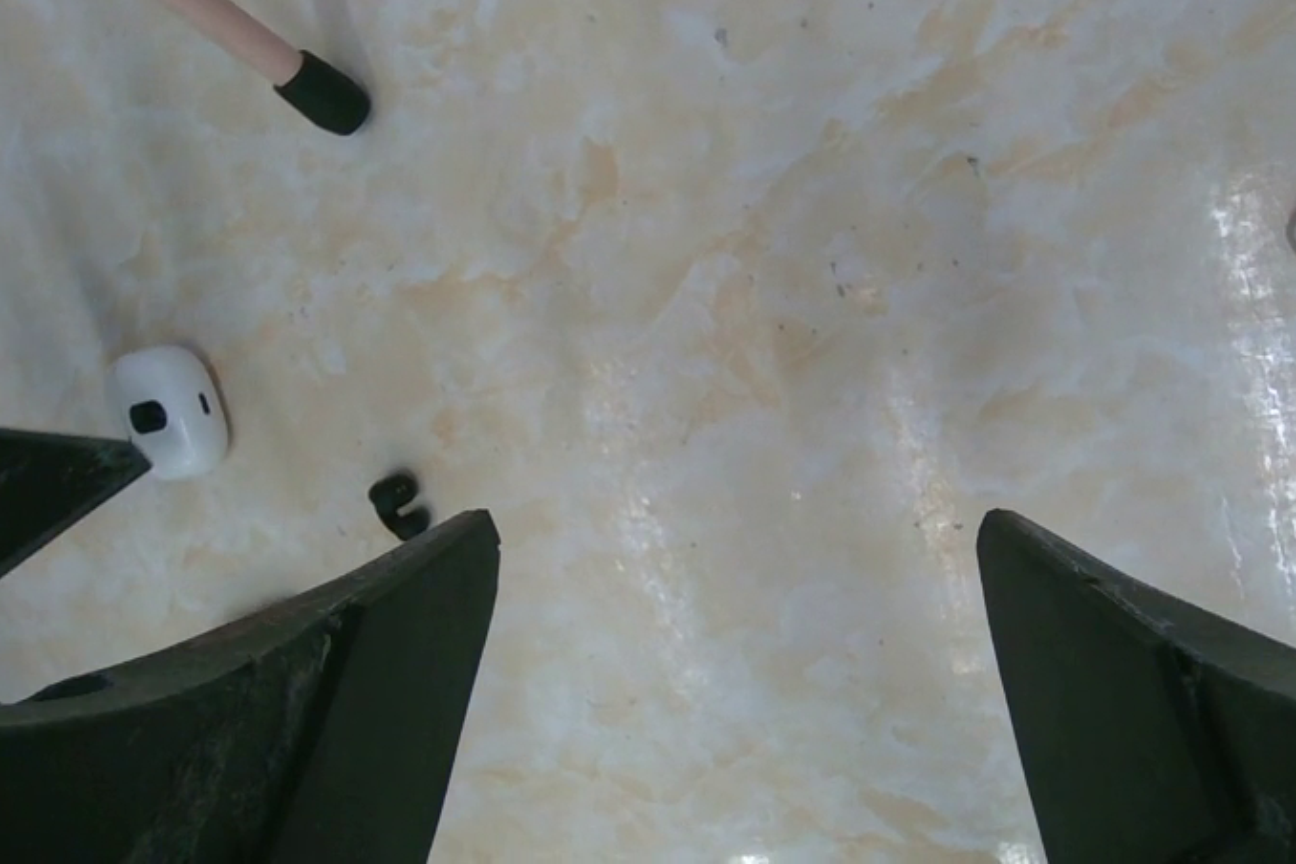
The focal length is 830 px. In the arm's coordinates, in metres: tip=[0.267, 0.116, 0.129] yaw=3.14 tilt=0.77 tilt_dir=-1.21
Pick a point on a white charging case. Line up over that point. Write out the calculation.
White charging case: pixel (165, 390)
Spot straight below the gripper: (865, 420)
Error right in the picture: about -0.276 m
Error up in the picture: about 0.000 m
Picture right, in the arm's axes = (cos(yaw), sin(yaw)) = (cos(3.14), sin(3.14)) = (-1.000, 0.002)
Picture up, in the arm's axes = (-sin(yaw), cos(yaw)) = (-0.002, -1.000)
Move = error right * picture right + error up * picture up = -0.276 * (-1.000, 0.002) + 0.000 * (-0.002, -1.000) = (0.276, -0.001) m
Goal = tip + move = (0.267, 0.116) + (0.276, -0.001) = (0.543, 0.115) m
Length of the move = sqrt(0.276^2 + (-0.001)^2) = 0.276 m
Already lined up (within 0.02 m)? 0.276 >= 0.02, so no
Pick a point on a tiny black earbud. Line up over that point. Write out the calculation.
Tiny black earbud: pixel (396, 490)
Spot straight below the gripper: (865, 420)
Error right in the picture: about -0.174 m
Error up in the picture: about -0.034 m
Picture right, in the arm's axes = (cos(yaw), sin(yaw)) = (cos(3.14), sin(3.14)) = (-1.000, 0.002)
Picture up, in the arm's axes = (-sin(yaw), cos(yaw)) = (-0.002, -1.000)
Move = error right * picture right + error up * picture up = -0.174 * (-1.000, 0.002) + (-0.034) * (-0.002, -1.000) = (0.174, 0.034) m
Goal = tip + move = (0.267, 0.116) + (0.174, 0.034) = (0.441, 0.150) m
Length of the move = sqrt(0.174^2 + 0.034^2) = 0.177 m
Already lined up (within 0.02 m)? 0.177 >= 0.02, so no
